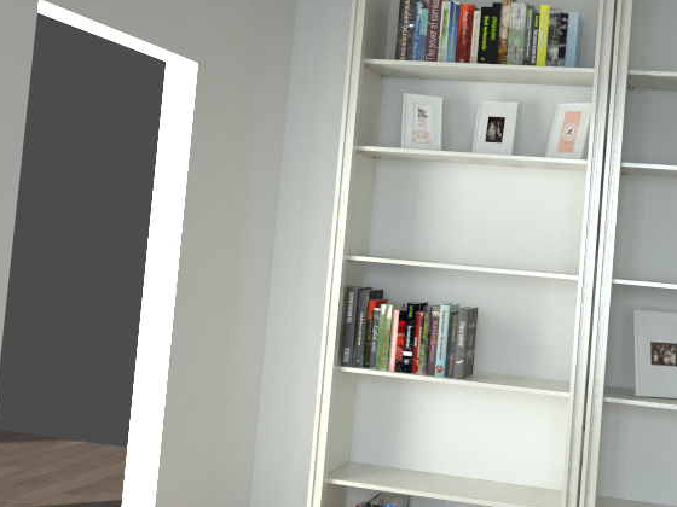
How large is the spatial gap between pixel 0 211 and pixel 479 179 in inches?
78.2

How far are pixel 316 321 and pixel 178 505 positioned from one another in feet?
3.02

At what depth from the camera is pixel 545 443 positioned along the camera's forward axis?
13.3 feet

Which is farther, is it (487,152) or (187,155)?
(487,152)

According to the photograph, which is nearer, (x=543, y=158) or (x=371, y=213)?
(x=543, y=158)

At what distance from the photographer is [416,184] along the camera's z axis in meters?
4.23

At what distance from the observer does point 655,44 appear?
155 inches

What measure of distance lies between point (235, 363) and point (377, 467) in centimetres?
69

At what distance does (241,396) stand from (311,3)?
161cm

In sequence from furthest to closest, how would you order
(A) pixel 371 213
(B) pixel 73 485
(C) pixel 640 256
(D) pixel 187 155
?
(B) pixel 73 485 > (A) pixel 371 213 > (C) pixel 640 256 > (D) pixel 187 155

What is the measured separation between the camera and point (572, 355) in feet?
13.2

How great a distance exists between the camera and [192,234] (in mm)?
3727

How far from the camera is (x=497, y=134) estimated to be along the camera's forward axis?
4.02 meters

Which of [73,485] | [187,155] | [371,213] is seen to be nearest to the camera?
[187,155]

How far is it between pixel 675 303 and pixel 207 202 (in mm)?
1747

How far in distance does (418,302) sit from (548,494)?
851 millimetres

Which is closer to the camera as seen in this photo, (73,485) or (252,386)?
(252,386)

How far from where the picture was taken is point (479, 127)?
4.05 m

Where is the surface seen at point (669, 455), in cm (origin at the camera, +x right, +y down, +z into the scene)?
(122, 75, 391)

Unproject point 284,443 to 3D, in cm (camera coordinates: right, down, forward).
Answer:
(-21, 76, 440)

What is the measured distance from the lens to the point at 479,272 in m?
4.15

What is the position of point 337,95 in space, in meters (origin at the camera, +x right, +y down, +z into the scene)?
(0.00, -0.64, 4.35)

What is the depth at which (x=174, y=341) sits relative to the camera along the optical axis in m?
3.68
